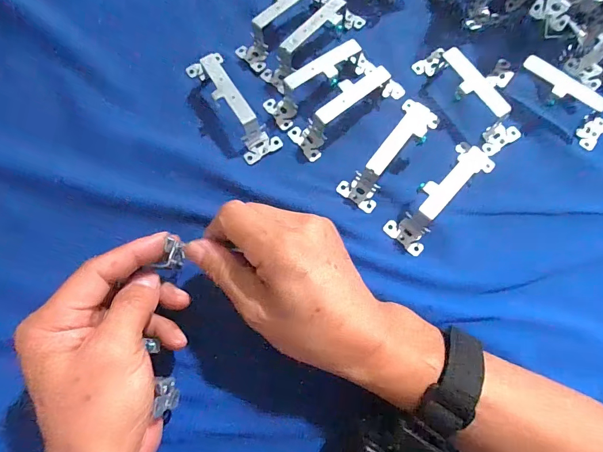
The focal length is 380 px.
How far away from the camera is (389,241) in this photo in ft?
0.962

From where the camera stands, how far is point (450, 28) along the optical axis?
344mm

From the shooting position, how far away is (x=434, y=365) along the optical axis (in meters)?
0.215

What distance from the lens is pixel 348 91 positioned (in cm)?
29.7

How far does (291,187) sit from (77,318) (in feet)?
0.562

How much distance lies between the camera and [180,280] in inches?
11.16

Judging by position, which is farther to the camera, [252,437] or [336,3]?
[336,3]

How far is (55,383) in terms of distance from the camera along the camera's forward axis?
18.8cm

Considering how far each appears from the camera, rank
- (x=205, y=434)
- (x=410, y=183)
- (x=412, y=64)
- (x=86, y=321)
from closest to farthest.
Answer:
(x=86, y=321)
(x=205, y=434)
(x=410, y=183)
(x=412, y=64)

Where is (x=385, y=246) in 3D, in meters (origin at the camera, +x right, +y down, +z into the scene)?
(0.065, 0.016, 0.292)

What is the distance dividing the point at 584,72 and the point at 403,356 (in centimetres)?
28.8

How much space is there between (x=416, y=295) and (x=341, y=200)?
0.092 m

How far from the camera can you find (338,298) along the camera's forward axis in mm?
212

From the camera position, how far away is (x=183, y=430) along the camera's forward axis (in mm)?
256

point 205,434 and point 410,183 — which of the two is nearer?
point 205,434

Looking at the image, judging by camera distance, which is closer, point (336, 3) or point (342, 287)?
point (342, 287)

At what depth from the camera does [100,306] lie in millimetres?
224

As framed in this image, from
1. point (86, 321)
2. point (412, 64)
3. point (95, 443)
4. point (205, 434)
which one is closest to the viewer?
point (95, 443)

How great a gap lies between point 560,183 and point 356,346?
0.231 meters

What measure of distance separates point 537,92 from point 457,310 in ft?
0.667

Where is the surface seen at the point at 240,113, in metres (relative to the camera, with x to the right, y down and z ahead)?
(-0.047, -0.087, 0.292)

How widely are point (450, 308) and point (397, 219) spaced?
0.076m

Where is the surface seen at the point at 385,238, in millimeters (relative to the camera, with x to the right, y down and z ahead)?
(65, 10, 293)
